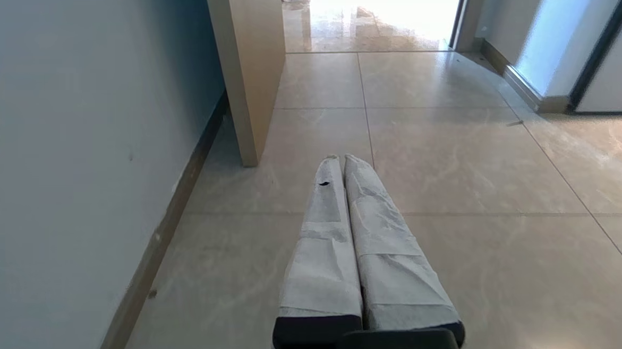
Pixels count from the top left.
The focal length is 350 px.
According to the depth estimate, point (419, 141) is 1.28 m from the camera.
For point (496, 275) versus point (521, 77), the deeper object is point (521, 77).
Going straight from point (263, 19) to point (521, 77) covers 1.12 m.
